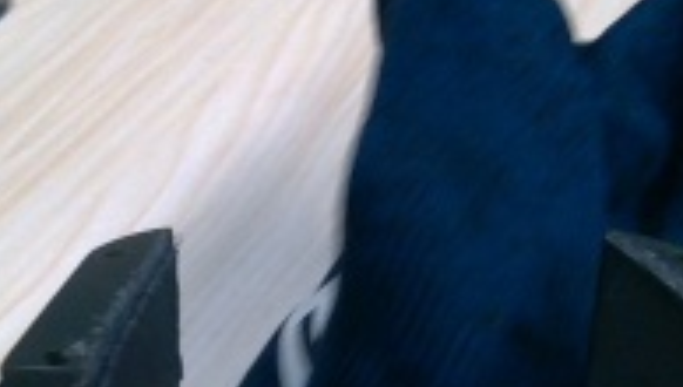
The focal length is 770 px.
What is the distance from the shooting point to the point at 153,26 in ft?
1.28

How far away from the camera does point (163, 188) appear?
0.33 meters

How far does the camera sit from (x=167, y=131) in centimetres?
35.0

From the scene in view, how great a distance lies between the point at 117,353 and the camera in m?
0.07

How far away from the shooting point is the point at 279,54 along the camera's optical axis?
38.6 centimetres

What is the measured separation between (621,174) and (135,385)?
0.14 m

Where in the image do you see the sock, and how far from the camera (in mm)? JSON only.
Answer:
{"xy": [491, 255], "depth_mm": 149}

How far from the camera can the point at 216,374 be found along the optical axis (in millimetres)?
279

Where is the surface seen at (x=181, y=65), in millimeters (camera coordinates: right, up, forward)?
(-79, 63, 377)

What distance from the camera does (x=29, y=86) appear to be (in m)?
0.36

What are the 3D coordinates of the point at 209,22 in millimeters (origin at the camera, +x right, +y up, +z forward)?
(-68, 87, 397)

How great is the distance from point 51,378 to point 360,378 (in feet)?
0.27

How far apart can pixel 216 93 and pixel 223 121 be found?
0.060 ft

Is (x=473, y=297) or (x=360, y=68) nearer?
(x=473, y=297)

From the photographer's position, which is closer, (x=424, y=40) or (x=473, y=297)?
(x=473, y=297)

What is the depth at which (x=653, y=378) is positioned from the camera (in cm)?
8.9

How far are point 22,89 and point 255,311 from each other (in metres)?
0.16

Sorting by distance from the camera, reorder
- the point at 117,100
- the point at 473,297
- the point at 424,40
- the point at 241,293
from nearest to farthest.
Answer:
the point at 473,297, the point at 424,40, the point at 241,293, the point at 117,100
